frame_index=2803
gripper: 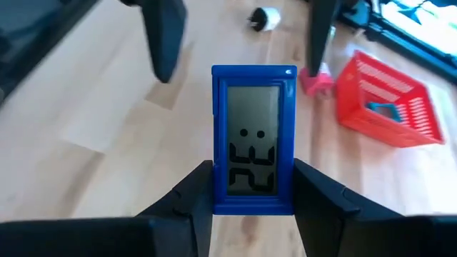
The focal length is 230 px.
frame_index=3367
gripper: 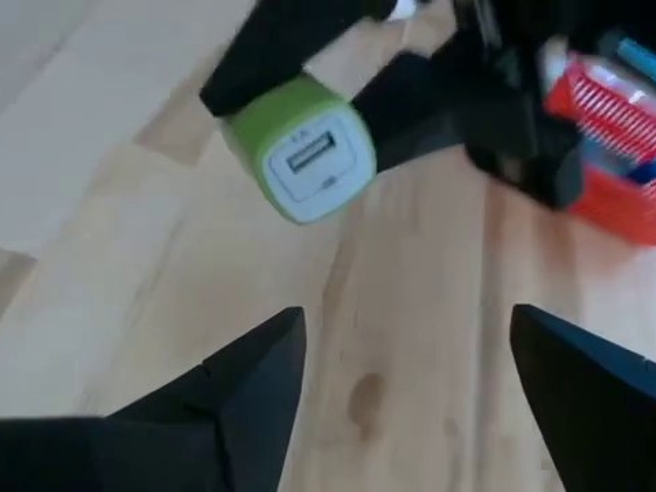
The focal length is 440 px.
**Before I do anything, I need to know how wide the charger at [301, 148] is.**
Around 0.028 m across.

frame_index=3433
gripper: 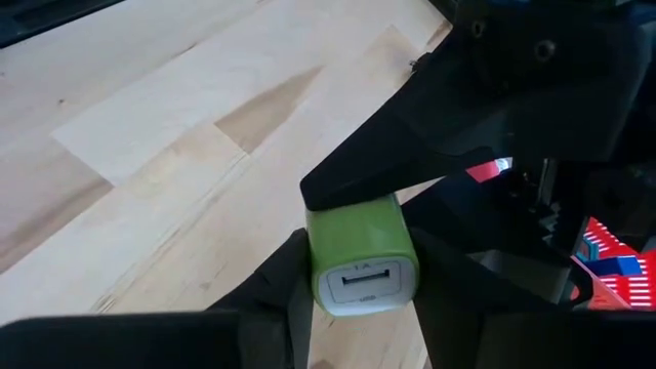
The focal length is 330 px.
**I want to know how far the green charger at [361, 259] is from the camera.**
Somewhere near 0.080 m.

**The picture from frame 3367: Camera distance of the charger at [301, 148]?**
Depth: 0.101 m.

